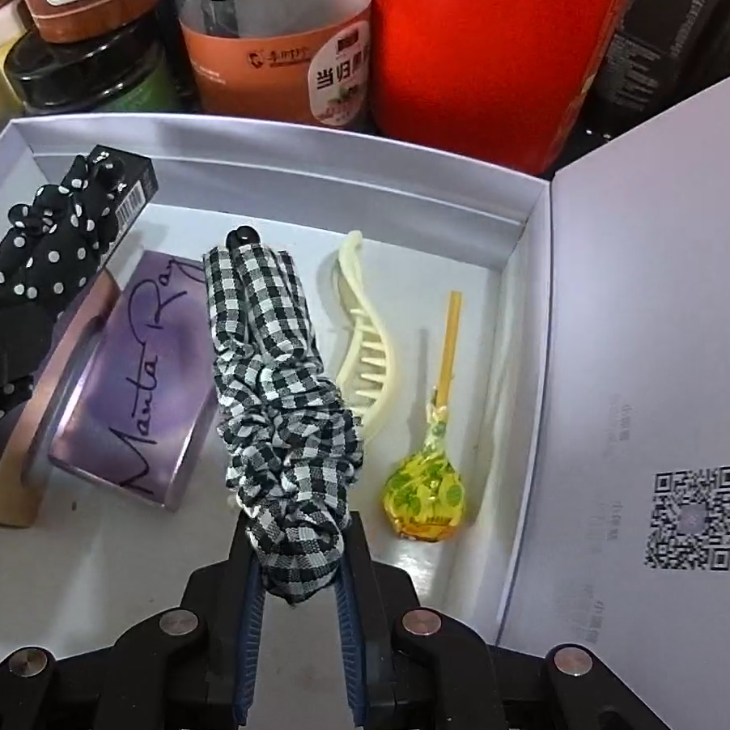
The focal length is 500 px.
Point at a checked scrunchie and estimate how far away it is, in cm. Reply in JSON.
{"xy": [286, 409], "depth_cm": 11.5}
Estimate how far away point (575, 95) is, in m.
0.15
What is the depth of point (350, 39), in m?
0.16
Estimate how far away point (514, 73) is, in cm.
14.6
